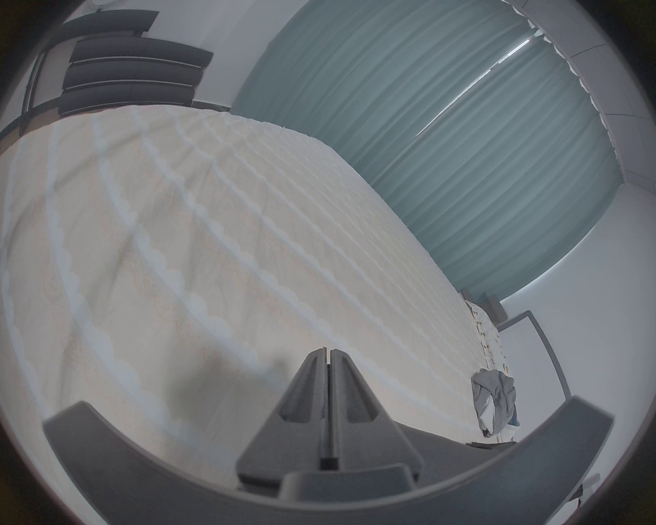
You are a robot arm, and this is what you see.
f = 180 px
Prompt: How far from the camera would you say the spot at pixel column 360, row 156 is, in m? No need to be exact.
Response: 1.26 m.

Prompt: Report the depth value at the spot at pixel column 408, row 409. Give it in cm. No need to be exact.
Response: 20 cm.

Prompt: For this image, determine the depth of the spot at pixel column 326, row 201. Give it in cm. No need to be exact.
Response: 42 cm.

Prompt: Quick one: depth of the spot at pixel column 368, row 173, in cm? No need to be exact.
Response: 130 cm.

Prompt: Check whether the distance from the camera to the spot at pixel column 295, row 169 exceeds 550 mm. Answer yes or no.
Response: No.

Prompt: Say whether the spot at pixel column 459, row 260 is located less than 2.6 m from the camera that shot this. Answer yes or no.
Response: Yes.

